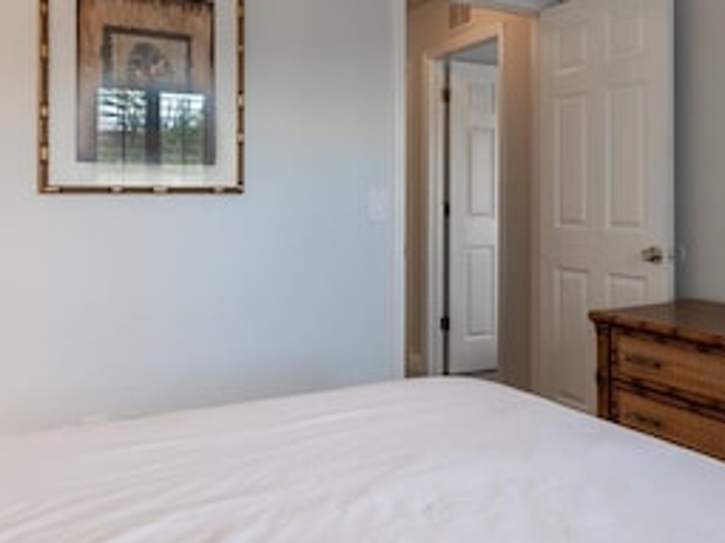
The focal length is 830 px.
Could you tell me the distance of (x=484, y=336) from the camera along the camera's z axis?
18.4 feet

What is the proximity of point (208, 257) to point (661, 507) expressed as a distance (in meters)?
2.34

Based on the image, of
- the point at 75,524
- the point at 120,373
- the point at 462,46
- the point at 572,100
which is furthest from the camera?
the point at 462,46

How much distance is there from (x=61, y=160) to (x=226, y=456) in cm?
181

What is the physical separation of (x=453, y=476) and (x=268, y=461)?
0.33 meters

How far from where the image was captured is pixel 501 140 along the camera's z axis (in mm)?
4340

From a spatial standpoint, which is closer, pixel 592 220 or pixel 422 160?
pixel 592 220

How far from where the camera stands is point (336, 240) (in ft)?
11.2

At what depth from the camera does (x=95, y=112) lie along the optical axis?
3000 millimetres

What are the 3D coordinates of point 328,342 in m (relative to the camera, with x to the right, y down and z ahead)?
(-0.13, 0.29, 3.39)

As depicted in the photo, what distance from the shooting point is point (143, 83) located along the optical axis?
10.1 ft

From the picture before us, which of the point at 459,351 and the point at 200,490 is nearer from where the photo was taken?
the point at 200,490

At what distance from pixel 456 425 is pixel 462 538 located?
57cm

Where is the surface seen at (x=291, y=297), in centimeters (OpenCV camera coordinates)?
(-27, 11, 333)

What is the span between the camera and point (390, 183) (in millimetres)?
3518

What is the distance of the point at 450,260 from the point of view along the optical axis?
5480mm

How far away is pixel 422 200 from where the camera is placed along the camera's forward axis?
5.48m

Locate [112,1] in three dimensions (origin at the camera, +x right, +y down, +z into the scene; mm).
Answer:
(-842, -920, 3031)

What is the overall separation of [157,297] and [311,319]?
1.97ft

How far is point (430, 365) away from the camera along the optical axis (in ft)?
18.0

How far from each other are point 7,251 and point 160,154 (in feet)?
2.00

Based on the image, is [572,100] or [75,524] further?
[572,100]

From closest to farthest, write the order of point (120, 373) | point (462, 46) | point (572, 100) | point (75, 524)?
point (75, 524)
point (120, 373)
point (572, 100)
point (462, 46)
